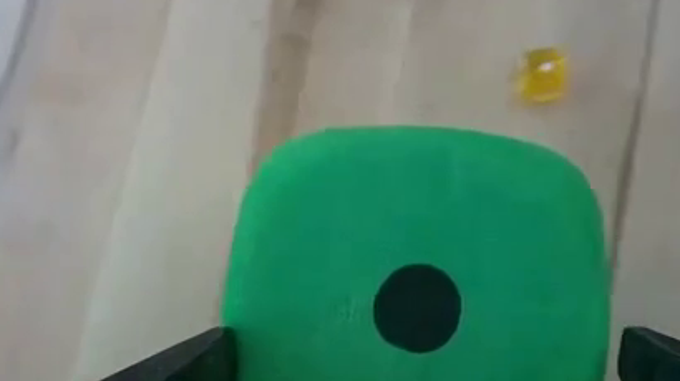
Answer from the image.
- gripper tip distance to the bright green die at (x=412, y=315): 0.010 m
